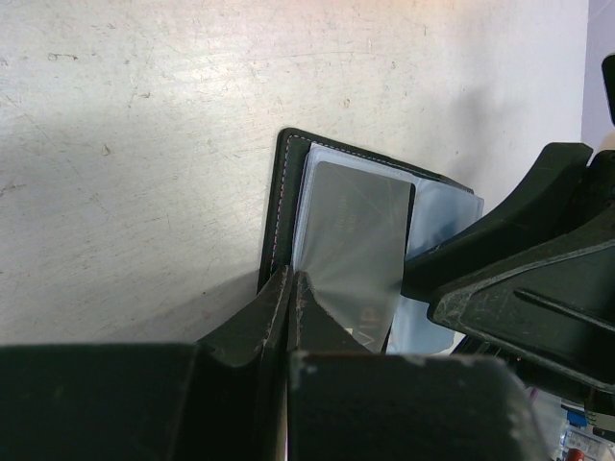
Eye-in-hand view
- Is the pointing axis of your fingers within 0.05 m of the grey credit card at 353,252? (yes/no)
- Yes.
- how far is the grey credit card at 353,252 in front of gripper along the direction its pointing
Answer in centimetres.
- 1.9 cm.
